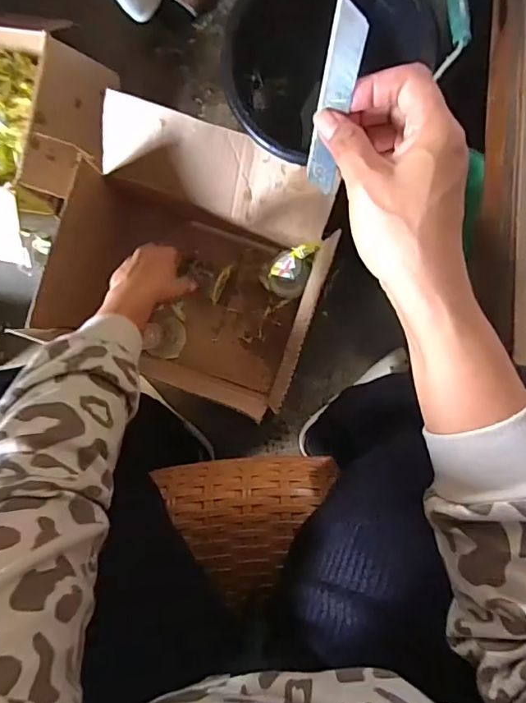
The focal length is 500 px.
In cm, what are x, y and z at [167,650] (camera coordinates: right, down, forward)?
(-12.2, 38.2, 65.0)

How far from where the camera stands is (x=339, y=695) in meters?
0.281

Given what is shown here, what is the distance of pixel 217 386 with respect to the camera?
81.5cm

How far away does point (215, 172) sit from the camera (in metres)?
0.671

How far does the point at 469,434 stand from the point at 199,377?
0.581m

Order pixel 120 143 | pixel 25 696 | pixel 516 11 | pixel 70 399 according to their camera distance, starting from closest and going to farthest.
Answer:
pixel 25 696 → pixel 70 399 → pixel 516 11 → pixel 120 143

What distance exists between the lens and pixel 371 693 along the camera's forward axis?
0.275m

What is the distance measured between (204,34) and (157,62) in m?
0.099

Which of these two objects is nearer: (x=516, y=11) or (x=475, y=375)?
(x=475, y=375)

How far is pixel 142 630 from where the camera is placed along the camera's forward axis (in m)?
0.653

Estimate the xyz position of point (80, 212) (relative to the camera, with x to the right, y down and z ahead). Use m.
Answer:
(-0.240, -0.183, 0.656)

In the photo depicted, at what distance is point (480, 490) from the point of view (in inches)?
10.85

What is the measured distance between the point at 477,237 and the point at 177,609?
2.005 feet

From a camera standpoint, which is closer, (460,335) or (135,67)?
(460,335)

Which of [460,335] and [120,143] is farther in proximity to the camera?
[120,143]

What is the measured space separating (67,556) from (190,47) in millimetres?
824

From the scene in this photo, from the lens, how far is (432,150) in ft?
0.807

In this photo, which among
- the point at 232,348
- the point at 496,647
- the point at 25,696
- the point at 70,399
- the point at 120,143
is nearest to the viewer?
the point at 25,696

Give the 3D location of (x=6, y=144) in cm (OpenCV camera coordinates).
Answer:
(-39.1, -31.4, 75.7)

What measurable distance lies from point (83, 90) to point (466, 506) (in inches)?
31.37

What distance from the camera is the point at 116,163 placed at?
0.695m

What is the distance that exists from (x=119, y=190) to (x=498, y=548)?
66.7 cm

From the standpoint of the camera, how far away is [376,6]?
26.32 inches
